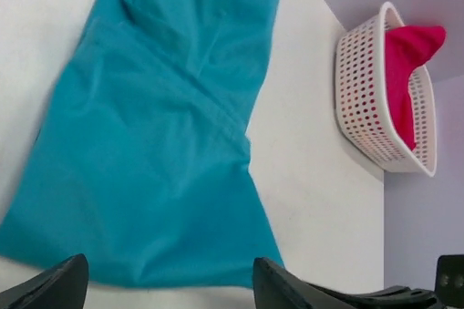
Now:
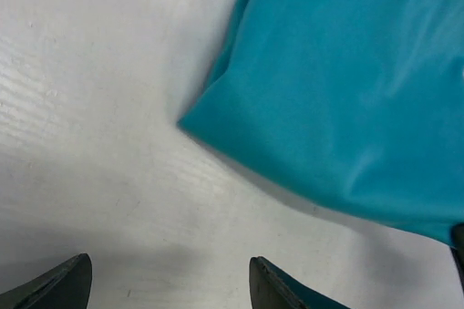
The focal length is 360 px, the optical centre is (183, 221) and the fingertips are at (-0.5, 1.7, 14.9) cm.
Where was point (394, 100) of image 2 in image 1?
[181, 200]
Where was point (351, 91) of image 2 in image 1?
[136, 203]
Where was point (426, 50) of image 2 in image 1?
[202, 163]
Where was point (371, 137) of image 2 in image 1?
[161, 229]
